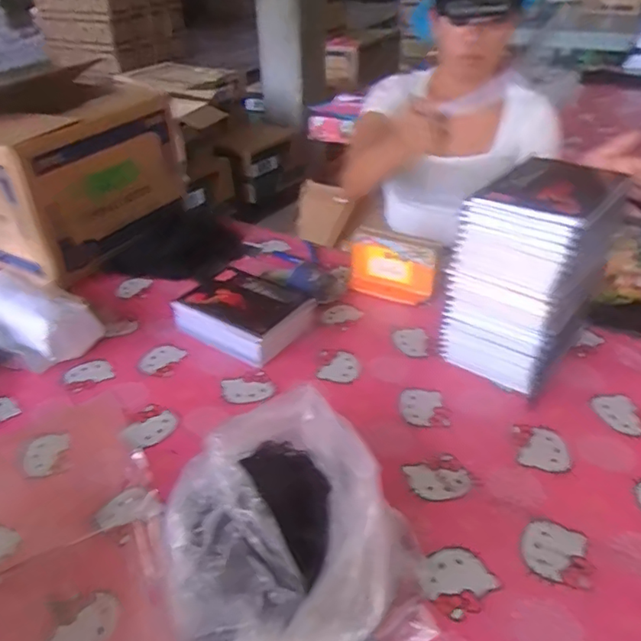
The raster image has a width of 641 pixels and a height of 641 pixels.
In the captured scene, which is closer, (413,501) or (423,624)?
(423,624)

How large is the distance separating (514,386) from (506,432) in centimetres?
7.9

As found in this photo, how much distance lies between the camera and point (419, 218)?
52.78 inches

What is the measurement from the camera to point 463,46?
1155 millimetres

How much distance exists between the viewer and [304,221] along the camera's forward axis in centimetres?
269.8

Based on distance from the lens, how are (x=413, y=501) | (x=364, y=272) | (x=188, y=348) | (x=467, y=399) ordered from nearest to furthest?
(x=413, y=501) < (x=467, y=399) < (x=188, y=348) < (x=364, y=272)

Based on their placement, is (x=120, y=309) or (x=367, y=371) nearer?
(x=367, y=371)

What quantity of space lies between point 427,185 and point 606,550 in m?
0.854

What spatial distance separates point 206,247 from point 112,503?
2.230 feet

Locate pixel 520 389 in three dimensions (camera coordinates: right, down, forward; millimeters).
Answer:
(294, 103, 841)

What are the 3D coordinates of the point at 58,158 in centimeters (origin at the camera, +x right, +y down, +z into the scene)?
(-51.2, -31.6, 105.8)

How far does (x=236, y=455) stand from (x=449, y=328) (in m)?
0.450

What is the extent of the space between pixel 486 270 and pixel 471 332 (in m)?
0.105

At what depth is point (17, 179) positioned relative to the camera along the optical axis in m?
1.042

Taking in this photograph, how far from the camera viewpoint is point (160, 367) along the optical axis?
933 millimetres

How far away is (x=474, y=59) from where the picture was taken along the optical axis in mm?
1153

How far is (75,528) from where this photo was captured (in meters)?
0.679

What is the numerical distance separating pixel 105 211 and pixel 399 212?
67.6cm

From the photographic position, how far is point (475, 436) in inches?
31.29

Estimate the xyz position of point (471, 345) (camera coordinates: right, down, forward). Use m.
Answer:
(0.234, 0.040, 0.881)

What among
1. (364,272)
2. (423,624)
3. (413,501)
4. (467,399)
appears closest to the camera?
(423,624)

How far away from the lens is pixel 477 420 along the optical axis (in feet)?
2.686

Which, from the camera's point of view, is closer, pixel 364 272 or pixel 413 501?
pixel 413 501
